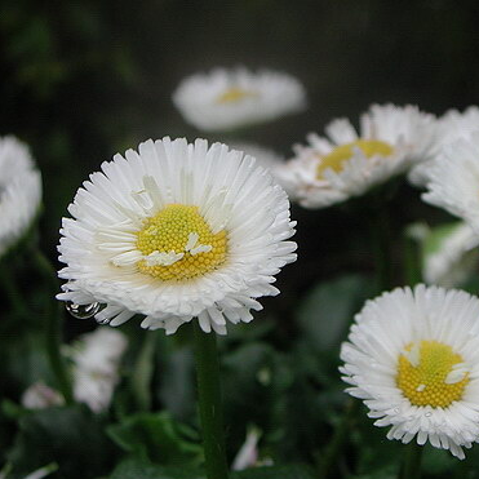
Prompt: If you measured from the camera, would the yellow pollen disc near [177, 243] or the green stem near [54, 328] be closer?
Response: yellow pollen disc

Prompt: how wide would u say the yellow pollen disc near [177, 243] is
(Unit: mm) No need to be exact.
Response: 11

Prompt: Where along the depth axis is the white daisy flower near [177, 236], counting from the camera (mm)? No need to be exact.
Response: 153

